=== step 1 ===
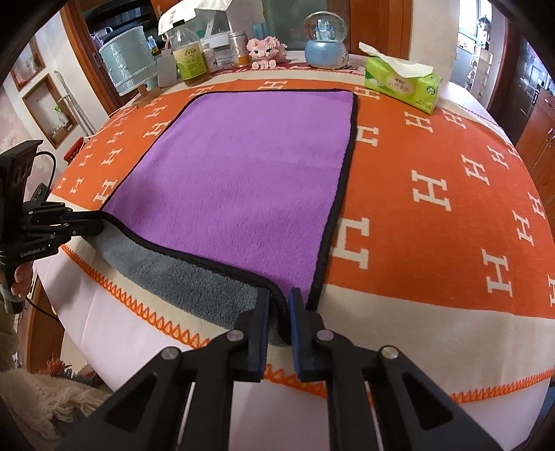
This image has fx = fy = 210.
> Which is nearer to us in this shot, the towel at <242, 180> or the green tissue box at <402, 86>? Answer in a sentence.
That would be the towel.
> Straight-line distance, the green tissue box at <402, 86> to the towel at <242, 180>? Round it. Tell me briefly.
Roughly 31 cm in a straight line.
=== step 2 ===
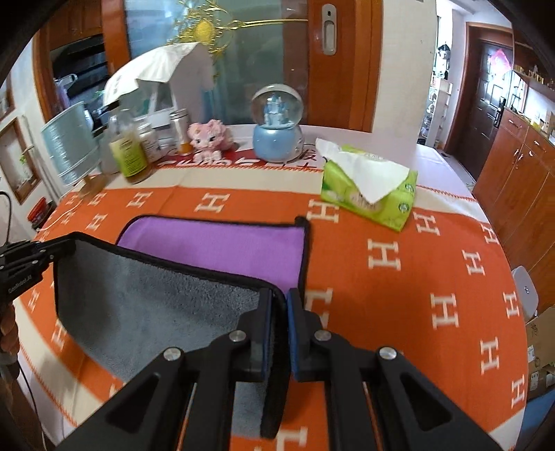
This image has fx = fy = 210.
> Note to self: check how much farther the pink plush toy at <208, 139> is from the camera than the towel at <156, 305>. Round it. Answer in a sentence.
It's 22 cm deeper.
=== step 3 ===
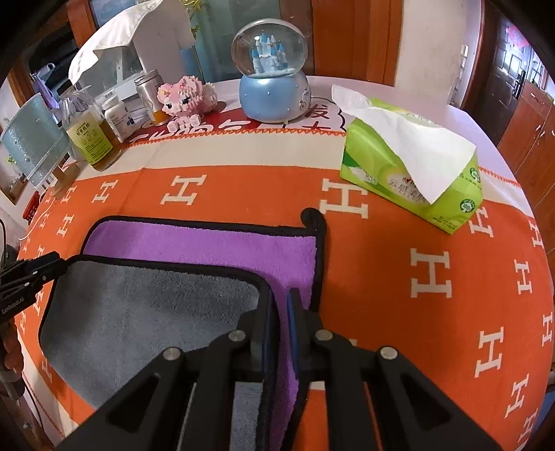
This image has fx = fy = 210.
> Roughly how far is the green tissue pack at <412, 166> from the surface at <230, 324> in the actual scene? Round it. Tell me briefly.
Straight line: 17 cm.
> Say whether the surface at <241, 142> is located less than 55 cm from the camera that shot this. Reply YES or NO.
YES
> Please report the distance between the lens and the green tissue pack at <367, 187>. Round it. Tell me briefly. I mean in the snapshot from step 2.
Roughly 24 cm.
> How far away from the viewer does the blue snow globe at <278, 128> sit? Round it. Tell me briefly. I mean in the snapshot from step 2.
35 cm.
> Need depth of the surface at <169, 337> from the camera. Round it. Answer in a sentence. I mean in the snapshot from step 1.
I'd estimate 14 cm.
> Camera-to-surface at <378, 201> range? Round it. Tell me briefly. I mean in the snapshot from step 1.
Looks like 17 cm.
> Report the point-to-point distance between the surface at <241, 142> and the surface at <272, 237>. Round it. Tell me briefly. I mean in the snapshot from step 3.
About 15 cm.
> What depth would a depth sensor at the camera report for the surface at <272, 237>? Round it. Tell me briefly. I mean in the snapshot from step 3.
Around 17 cm.
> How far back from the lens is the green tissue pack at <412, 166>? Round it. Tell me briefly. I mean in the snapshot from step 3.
Looks like 12 cm.
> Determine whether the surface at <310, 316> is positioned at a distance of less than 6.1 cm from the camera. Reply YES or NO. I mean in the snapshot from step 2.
NO
